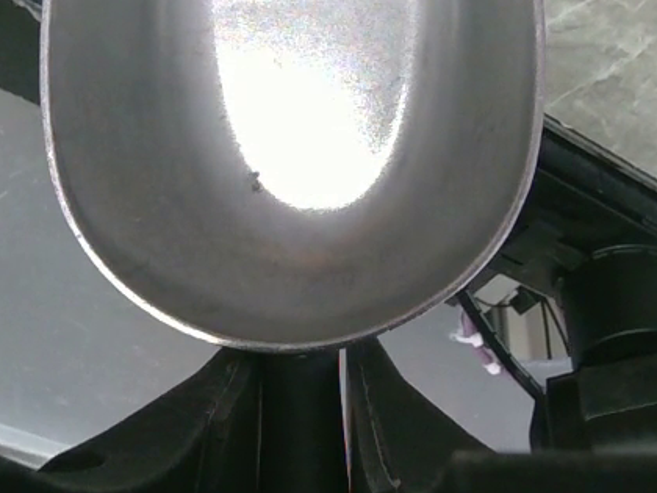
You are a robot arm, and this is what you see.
Query: What's the camera depth reading for the metal scoop @ (293,104)? A rough figure will do.
Result: Roughly 6 inches from the viewpoint.
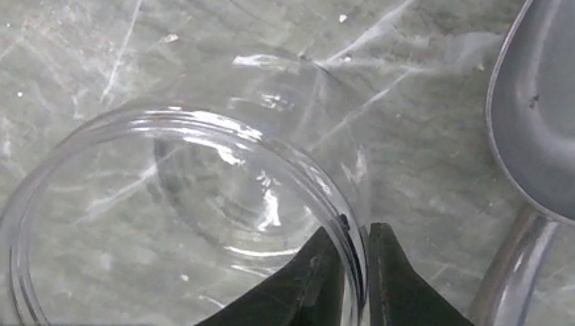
Query: What's the camera depth reading for the spot at (504,15)? A rough figure will do.
Result: Roughly 7 inches from the viewpoint.
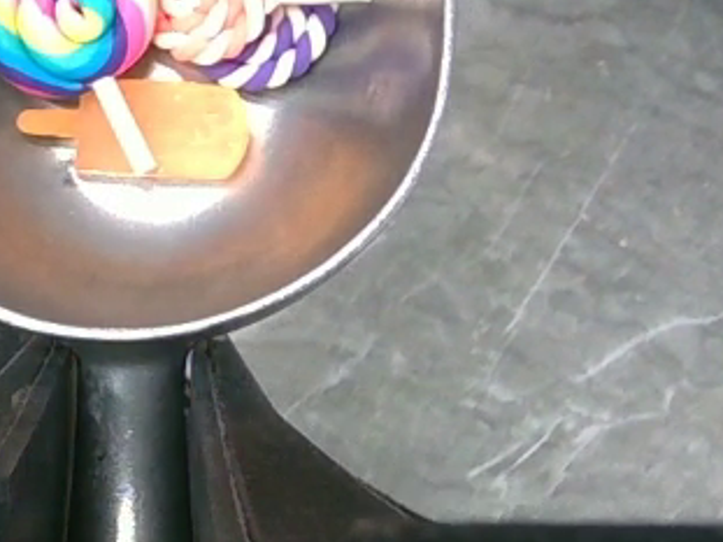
Query: What's the camera depth reading for the spot at (424,419)? A rough figure will do.
Result: Roughly 16 inches from the viewpoint.
